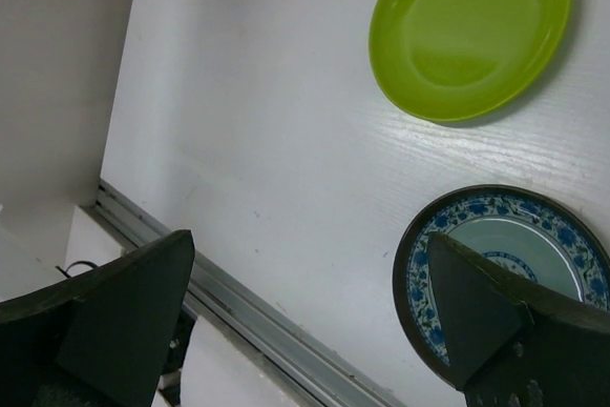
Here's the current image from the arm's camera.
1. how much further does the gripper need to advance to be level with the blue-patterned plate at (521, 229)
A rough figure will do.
approximately 8 cm
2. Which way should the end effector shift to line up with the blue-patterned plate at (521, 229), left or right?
right
